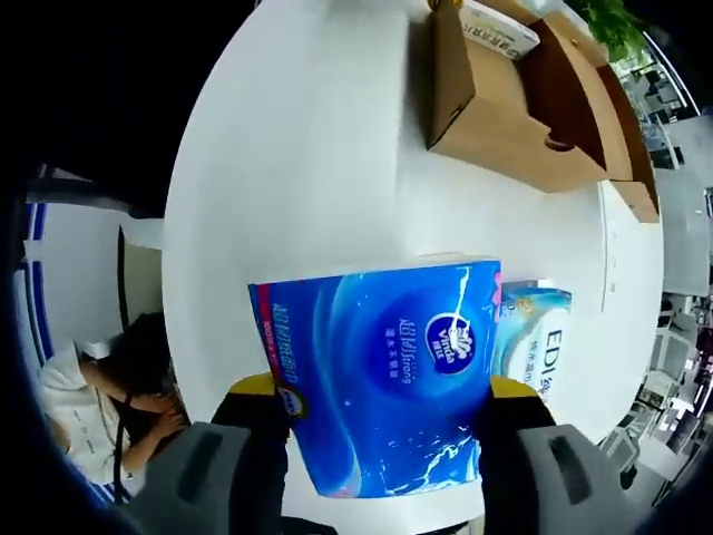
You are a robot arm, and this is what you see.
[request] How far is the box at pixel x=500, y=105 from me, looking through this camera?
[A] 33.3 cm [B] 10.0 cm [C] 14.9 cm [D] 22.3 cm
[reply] B
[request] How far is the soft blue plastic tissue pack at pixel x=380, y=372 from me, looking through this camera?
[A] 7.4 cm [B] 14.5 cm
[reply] A
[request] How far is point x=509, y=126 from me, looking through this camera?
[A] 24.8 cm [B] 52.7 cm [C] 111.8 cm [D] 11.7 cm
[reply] D
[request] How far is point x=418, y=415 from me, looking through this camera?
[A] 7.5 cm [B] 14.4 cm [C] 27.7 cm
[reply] A
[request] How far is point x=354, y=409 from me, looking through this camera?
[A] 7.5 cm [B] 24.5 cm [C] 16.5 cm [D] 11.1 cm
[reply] A
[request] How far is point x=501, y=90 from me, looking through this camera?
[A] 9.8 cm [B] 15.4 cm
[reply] A
